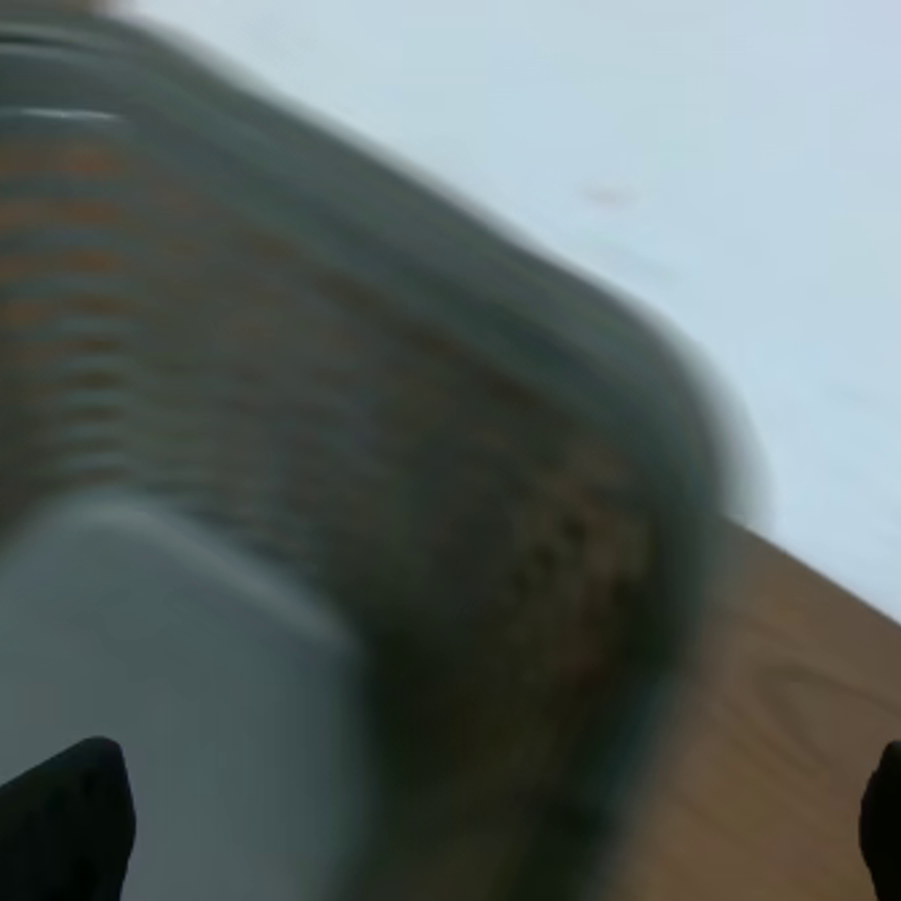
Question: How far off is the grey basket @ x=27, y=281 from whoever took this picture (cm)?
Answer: 33.9

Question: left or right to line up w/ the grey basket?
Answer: left

